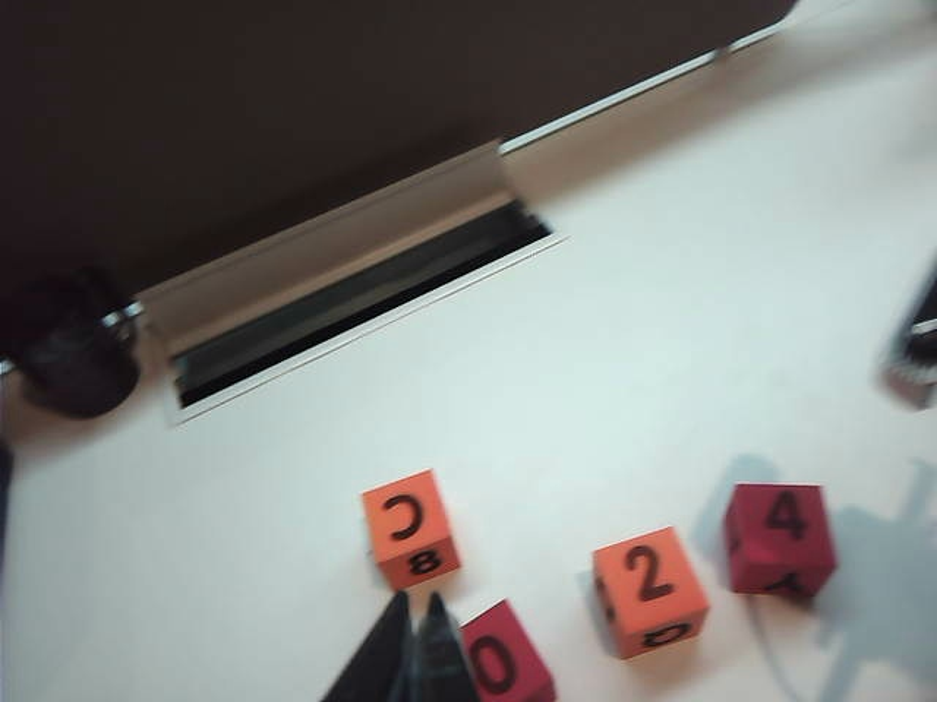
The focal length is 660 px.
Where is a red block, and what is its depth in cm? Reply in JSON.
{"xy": [779, 541], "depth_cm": 38.6}
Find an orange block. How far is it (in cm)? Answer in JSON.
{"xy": [655, 603], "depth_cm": 37.4}
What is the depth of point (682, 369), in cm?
53.1
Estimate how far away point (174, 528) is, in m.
0.505
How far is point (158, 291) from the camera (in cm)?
60.2
